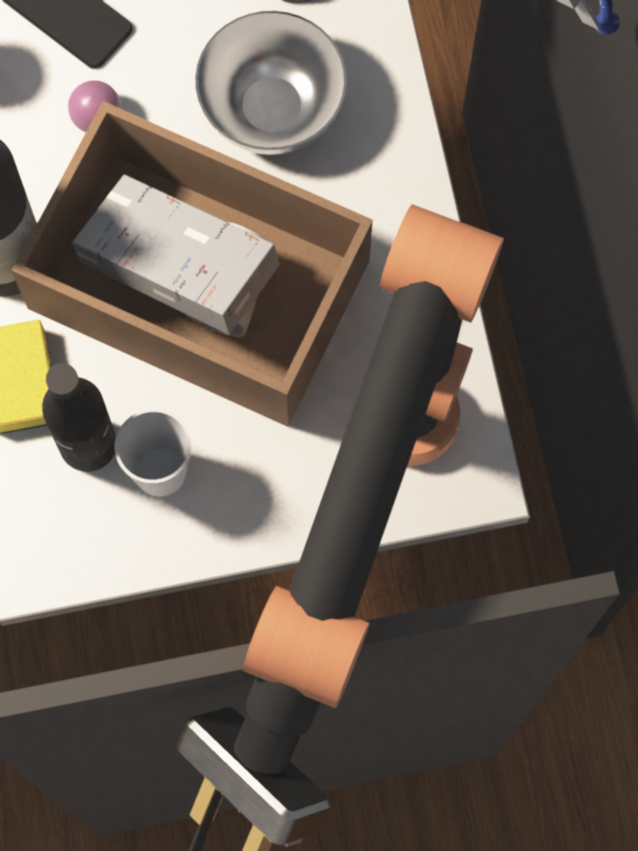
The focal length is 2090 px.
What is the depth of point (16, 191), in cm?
197.7
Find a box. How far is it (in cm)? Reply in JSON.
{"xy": [176, 253], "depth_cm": 206.2}
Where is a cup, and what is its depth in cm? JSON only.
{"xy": [154, 450], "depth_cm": 212.8}
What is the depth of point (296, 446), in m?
2.134
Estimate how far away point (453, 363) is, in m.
1.934
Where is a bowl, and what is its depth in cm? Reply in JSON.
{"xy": [271, 81], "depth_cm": 223.7}
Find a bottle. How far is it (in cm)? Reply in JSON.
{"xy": [78, 420], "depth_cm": 197.3}
